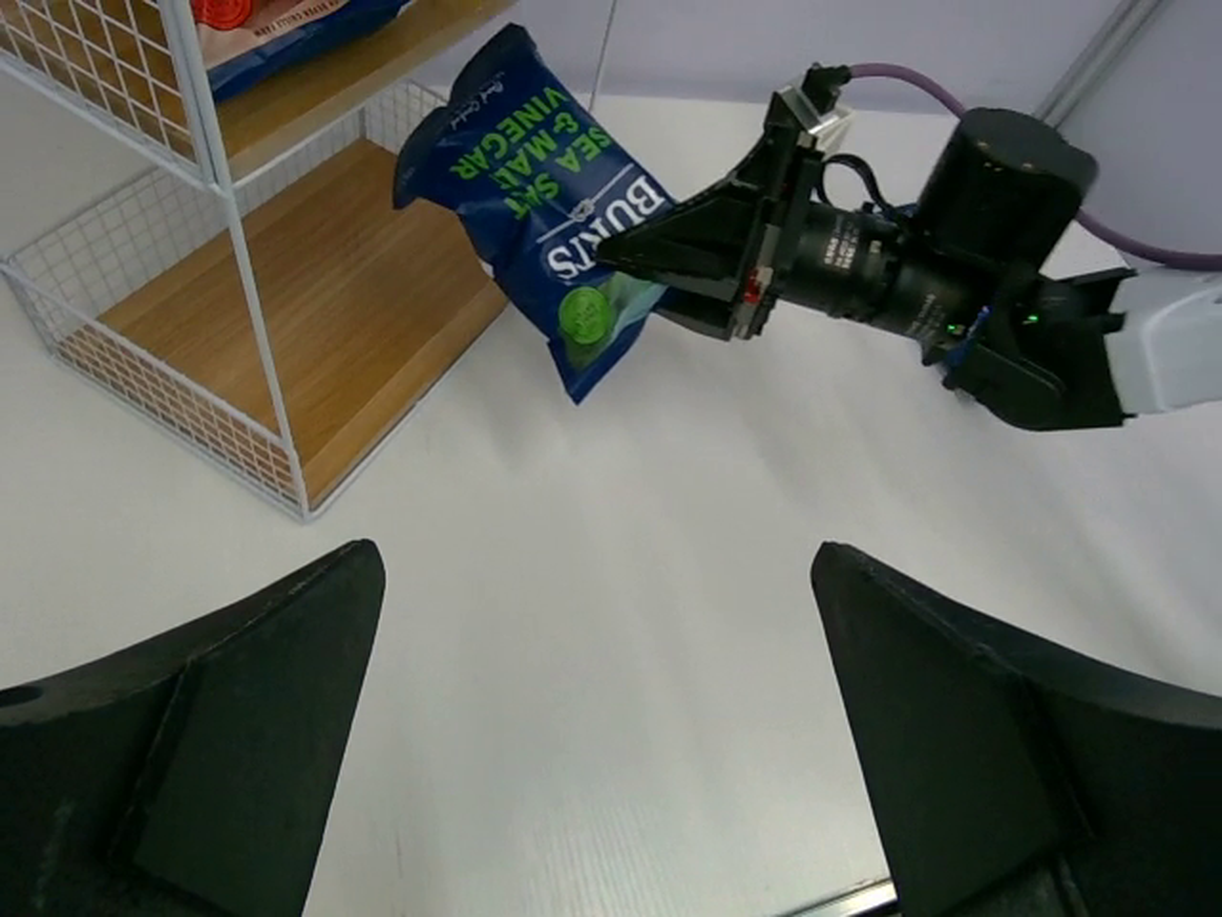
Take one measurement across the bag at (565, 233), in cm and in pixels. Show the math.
True size ≈ 15.8 cm
Endpoints: (448, 105), (644, 318)
Size in pixels = √((644 - 448)² + (318 - 105)²) = 289 px
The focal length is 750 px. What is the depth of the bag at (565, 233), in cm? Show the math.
Depth = focal length × true size / size in pixels = 750 × 15.8 / 289 = 41.0 cm
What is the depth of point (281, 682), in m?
0.10
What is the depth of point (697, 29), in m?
0.72
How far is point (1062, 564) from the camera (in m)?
0.56
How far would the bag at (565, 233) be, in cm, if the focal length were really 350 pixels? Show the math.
Depth = focal length × true size / size in pixels = 350 × 15.8 / 289 = 19.1 cm
